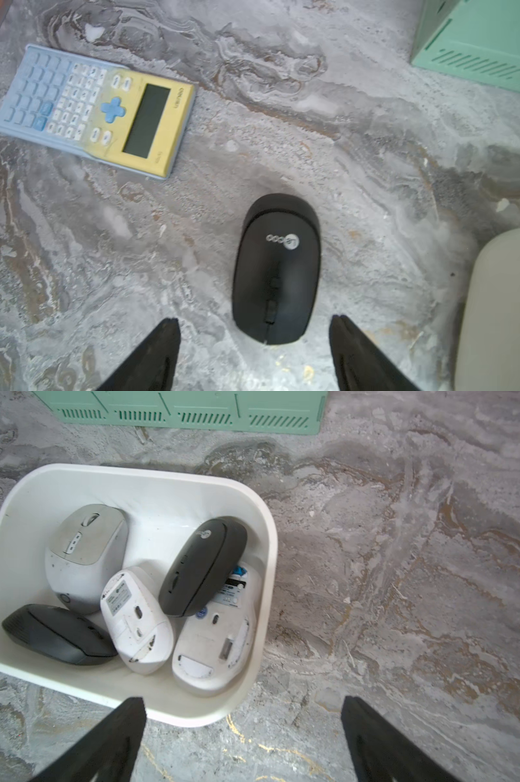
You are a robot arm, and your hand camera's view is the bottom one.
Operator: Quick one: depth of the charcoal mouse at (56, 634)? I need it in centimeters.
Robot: 16.5 cm
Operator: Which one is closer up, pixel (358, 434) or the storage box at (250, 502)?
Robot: the storage box at (250, 502)
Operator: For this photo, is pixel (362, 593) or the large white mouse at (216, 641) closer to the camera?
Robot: the large white mouse at (216, 641)
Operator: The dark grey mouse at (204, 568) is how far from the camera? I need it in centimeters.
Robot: 17.0 cm
